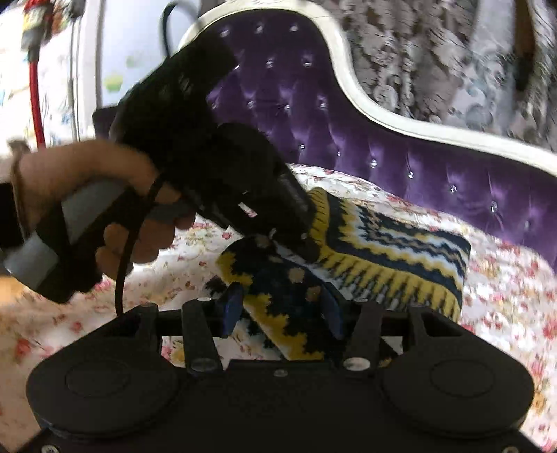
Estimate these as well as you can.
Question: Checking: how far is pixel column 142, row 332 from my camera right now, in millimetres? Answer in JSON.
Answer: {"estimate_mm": 67}

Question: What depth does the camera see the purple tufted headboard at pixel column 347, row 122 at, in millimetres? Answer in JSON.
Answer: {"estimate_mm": 555}

